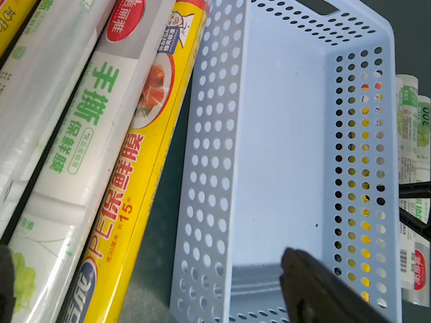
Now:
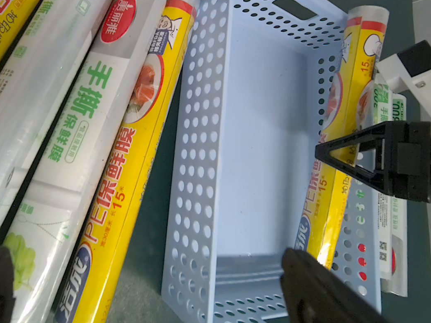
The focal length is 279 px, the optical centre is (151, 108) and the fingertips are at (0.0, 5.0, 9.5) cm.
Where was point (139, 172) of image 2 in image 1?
[148, 181]
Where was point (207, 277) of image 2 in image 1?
[221, 294]
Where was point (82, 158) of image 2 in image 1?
[86, 168]
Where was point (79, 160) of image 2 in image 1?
[83, 171]
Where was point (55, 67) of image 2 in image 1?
[56, 69]
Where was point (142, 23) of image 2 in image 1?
[151, 20]
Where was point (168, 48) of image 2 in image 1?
[179, 47]
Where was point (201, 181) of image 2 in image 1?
[214, 191]
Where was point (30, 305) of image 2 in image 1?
out of view
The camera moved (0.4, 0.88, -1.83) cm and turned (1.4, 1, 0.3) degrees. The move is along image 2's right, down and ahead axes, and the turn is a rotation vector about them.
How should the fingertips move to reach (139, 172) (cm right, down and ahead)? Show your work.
Match in image 1: (148, 181)
Lens distortion: small
Without the rotation = (148, 181) rotated by (-1.4, -1, -0.3) degrees = (143, 188)
Disparity in y = 188 − 172 = 16 px
Pixels from centre = 188 − 108 = 80 px
Depth = (focal length × move down − pixels from centre × move ahead) ÷ disparity = (279 × 0.88 − 80 × (-1.83)) ÷ 16 = (245.52 − (-146.4)) ÷ 16 = 391.92 ÷ 16 = 24.5 cm
Right of the camera ≈ -1.0 cm
Down from the camera ≈ 5.3 cm
From the fingertips = (right, down, depth) − fingertips = (-1.0, 5.3, 24.5) − (0.0, 5.0, 9.5) = (-1.0, 0.3, 15.0) cm
If I closed now, would that point be between the fingertips? no
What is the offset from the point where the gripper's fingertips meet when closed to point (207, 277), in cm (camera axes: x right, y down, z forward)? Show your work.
Match in image 1: (221, 294)
Lens distortion: small
Without the rotation = (221, 294) rotated by (-1.4, -1, -0.3) degrees = (218, 303)
Disparity in y = 303 − 277 = 26 px
Pixels from centre = 303 − 108 = 195 px
Depth = (focal length × move down − pixels from centre × move ahead) ÷ disparity = (279 × 0.88 − 195 × (-1.83)) ÷ 26 = (245.52 − (-356.85)) ÷ 26 = 602.37 ÷ 26 = 23.2 cm
Right of the camera ≈ 4.7 cm
Down from the camera ≈ 13.2 cm
From the fingertips = (right, down, depth) − fingertips = (4.7, 13.2, 23.2) − (0.0, 5.0, 9.5) = (4.7, 8.2, 13.7) cm
If I closed now, would that point be between the fingertips? no
